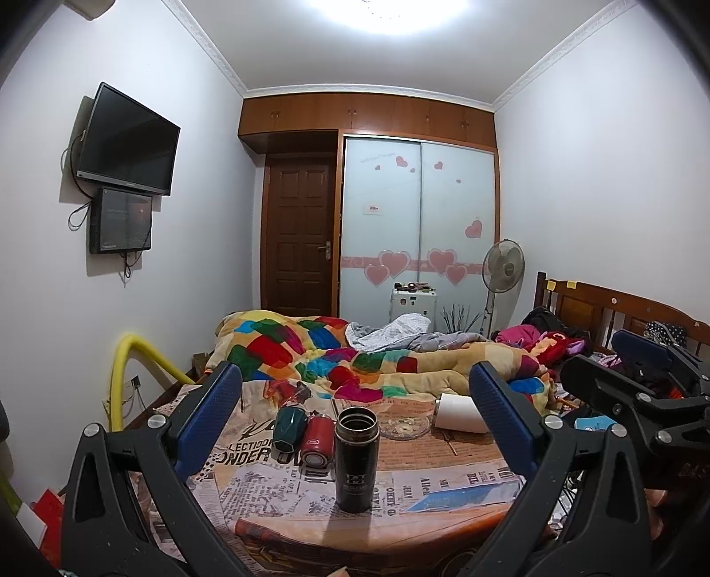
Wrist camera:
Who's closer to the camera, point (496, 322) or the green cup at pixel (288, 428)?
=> green cup at pixel (288, 428)
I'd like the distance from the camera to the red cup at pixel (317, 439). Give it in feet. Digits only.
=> 1.5
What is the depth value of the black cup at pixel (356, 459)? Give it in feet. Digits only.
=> 1.0
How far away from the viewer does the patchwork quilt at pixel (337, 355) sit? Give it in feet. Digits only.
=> 3.7
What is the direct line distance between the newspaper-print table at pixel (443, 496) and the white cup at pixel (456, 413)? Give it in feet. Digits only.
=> 0.7
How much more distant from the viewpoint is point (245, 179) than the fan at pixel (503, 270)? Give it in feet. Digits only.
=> 2.3
